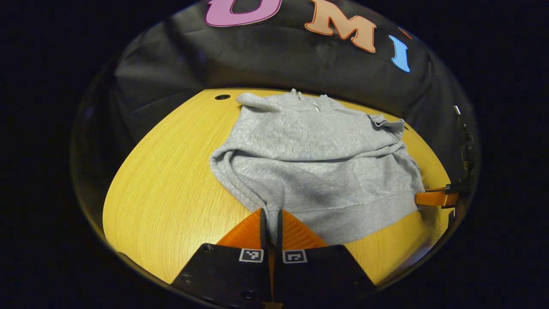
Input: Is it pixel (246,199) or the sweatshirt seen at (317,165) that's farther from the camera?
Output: The sweatshirt seen at (317,165).
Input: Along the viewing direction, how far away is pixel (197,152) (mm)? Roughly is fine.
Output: 216 mm.
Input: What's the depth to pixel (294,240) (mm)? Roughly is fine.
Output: 85 mm.
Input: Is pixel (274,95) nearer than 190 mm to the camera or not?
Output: No.
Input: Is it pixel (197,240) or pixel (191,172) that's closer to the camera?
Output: Pixel (197,240).
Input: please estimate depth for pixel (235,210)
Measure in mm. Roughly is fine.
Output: 152 mm.
